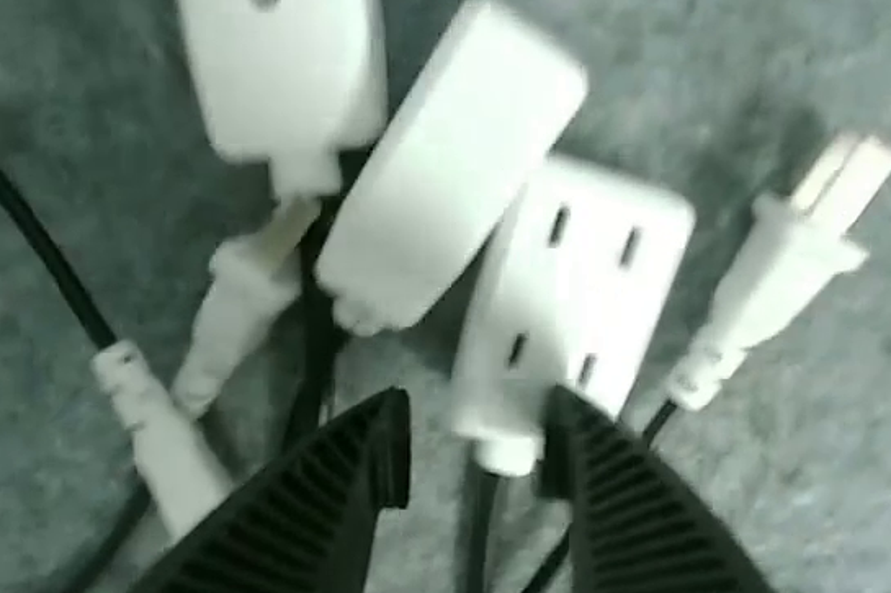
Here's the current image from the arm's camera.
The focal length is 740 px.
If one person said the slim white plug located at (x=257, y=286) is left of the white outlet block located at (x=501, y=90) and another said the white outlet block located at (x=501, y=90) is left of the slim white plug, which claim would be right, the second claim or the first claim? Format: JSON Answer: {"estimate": "the first claim"}
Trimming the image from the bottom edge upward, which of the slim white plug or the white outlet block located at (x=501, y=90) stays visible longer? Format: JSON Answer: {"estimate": "the white outlet block"}
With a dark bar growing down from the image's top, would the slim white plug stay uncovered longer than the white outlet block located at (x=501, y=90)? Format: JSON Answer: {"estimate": "yes"}
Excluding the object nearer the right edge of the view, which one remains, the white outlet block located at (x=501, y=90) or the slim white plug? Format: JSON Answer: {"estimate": "the slim white plug"}
